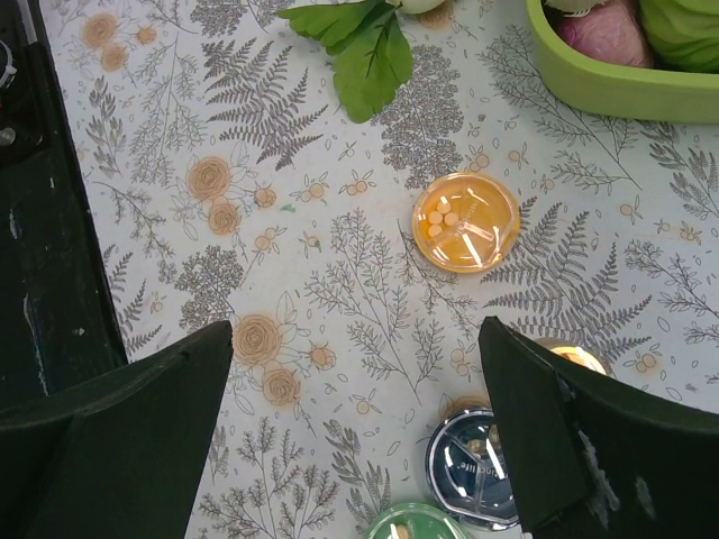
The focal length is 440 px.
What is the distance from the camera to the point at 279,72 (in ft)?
1.272

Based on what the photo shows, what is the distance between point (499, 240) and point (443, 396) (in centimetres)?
11.6

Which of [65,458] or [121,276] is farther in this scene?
[121,276]

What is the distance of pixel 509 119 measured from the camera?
1.121ft

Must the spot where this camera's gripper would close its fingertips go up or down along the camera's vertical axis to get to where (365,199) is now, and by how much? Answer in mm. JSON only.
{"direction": "up", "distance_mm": 78}

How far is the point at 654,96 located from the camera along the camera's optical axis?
0.270 metres

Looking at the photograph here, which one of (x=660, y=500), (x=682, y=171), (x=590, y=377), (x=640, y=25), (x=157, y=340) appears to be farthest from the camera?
(x=157, y=340)

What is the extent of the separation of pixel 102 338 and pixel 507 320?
325 millimetres

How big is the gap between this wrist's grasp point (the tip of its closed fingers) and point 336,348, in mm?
184

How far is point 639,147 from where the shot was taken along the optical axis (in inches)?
12.59

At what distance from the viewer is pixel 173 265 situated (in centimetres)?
36.7

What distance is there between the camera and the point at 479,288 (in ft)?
1.048

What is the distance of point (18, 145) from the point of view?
0.418 metres

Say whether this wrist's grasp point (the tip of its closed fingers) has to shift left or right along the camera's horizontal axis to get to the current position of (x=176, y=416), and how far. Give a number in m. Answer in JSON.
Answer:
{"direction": "left", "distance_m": 0.042}

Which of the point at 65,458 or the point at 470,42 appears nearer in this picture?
the point at 65,458

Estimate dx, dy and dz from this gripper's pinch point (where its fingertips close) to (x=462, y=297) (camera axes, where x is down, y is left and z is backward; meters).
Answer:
(-0.003, -0.076, -0.171)

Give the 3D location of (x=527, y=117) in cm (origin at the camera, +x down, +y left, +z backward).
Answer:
(-12.2, -13.0, -33.9)

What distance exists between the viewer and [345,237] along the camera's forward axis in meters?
0.345

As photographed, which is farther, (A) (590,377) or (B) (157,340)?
(B) (157,340)

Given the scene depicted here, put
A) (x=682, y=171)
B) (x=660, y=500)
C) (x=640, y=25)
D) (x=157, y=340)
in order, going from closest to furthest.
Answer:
(x=660, y=500)
(x=640, y=25)
(x=682, y=171)
(x=157, y=340)

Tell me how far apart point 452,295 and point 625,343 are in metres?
0.119

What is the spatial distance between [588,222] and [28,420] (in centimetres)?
33.4

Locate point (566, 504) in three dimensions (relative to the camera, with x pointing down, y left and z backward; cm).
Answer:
(4.7, -4.2, -8.8)

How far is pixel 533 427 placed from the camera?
0.345ft

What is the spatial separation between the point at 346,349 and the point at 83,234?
262 millimetres

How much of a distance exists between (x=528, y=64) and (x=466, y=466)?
1.002ft

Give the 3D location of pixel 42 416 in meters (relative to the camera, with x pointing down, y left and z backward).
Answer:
(0.023, 0.051, -0.070)
